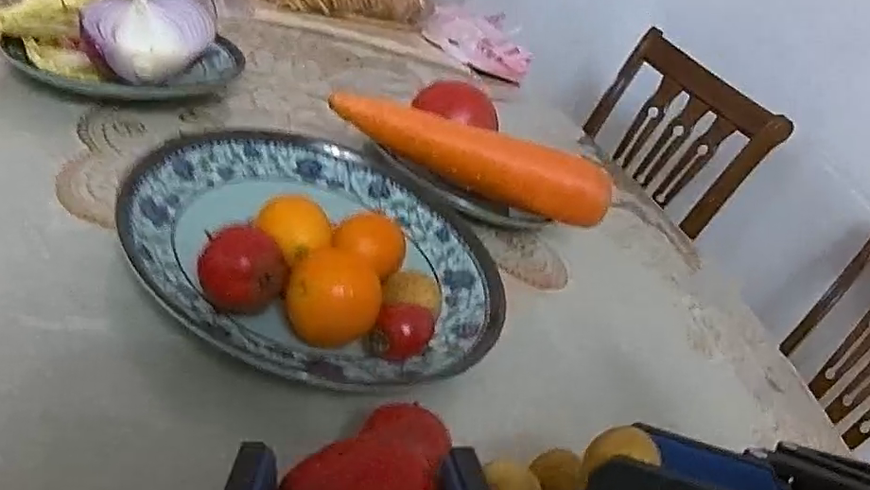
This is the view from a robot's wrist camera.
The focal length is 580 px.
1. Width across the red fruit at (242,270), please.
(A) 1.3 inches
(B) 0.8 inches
(A) 1.3 inches
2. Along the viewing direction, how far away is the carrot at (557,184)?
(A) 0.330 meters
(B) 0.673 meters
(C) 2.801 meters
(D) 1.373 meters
(A) 0.330 meters
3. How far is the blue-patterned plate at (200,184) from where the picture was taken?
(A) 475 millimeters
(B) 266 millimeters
(B) 266 millimeters
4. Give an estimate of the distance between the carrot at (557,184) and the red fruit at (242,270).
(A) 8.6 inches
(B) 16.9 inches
(A) 8.6 inches
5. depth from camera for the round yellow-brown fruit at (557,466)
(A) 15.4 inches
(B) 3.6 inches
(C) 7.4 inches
(C) 7.4 inches
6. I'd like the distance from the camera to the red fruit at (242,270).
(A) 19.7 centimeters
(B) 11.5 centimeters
(A) 19.7 centimeters
